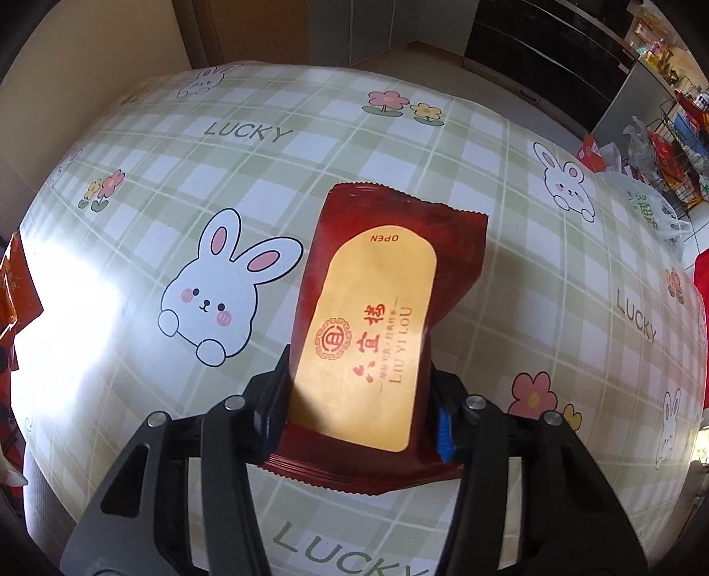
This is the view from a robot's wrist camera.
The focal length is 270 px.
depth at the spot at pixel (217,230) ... 16.5 cm
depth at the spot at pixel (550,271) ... 16.3 cm
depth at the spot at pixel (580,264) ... 16.7 cm
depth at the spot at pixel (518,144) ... 21.6 cm
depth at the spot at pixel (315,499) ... 10.9 cm
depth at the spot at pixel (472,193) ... 18.4 cm
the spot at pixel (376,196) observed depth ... 12.9 cm
